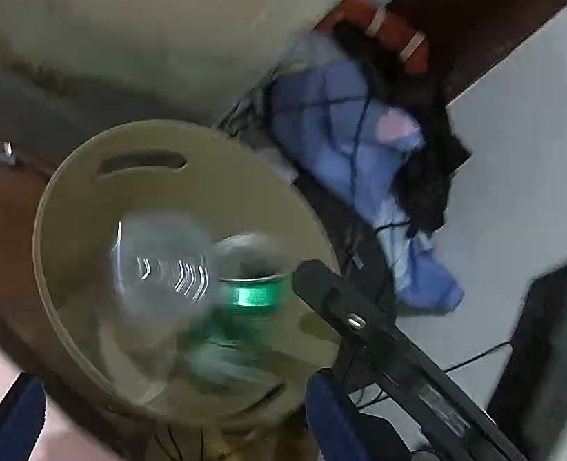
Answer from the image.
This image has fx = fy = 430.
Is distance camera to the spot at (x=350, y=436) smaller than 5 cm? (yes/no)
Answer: No
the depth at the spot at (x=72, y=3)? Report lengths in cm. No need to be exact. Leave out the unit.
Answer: 27
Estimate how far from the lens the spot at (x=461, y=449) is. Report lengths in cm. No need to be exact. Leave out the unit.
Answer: 14
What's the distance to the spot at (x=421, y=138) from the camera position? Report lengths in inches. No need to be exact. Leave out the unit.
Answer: 28
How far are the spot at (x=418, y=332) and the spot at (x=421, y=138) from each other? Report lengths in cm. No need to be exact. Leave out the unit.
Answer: 37
